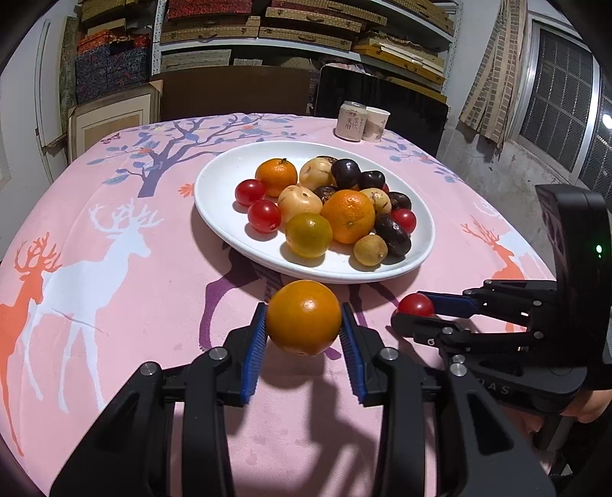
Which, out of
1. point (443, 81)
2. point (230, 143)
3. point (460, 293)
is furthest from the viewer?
point (443, 81)

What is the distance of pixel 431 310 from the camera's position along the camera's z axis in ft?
0.519

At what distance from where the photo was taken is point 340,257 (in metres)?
0.202

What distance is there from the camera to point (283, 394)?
121 mm

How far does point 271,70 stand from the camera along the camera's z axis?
99.0 centimetres

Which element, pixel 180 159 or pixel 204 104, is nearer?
pixel 180 159

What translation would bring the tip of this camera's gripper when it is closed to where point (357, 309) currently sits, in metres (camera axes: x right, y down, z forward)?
(0.042, 0.010, 0.045)

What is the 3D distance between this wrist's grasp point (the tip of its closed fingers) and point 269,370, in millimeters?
43

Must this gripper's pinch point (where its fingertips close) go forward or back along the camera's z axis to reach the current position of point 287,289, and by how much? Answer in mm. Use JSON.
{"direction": "back", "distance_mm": 20}

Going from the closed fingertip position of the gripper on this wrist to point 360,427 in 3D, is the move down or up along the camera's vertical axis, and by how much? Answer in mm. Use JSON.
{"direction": "down", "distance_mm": 71}

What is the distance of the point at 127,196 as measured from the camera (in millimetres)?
231

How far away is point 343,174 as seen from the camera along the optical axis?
0.754ft

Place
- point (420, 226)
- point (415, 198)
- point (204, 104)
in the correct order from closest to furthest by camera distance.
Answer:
1. point (420, 226)
2. point (415, 198)
3. point (204, 104)

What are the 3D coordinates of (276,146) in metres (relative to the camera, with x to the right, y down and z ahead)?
(-0.037, -0.150, 0.310)

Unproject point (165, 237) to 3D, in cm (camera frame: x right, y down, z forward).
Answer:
(-13.0, -1.4, 19.6)

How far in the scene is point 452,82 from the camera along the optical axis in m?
1.152

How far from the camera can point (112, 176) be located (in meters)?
0.258

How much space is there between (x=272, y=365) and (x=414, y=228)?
18.8 centimetres

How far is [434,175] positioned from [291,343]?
0.477 m

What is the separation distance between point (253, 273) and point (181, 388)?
0.412 ft

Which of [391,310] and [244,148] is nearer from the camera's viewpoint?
[391,310]

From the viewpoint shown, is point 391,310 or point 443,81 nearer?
point 391,310

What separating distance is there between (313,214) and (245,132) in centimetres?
35.4

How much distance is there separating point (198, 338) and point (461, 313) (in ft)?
0.633

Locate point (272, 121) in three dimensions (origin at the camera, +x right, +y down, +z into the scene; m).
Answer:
(-0.074, -0.320, 0.512)

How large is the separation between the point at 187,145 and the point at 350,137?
34.8 centimetres

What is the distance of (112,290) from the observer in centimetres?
14.3
